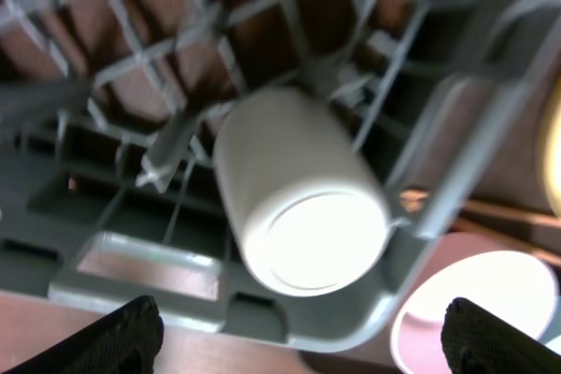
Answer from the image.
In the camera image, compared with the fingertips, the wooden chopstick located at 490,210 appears higher.
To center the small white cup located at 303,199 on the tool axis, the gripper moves 0.003 meters to the right and 0.018 meters up.
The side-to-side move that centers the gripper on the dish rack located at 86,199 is 0.119 meters to the left.
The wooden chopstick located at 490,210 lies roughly 0.221 meters from the fingertips.
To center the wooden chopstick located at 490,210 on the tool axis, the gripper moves 0.145 meters to the right and 0.053 meters down.
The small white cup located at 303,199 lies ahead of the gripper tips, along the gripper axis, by 0.036 meters.
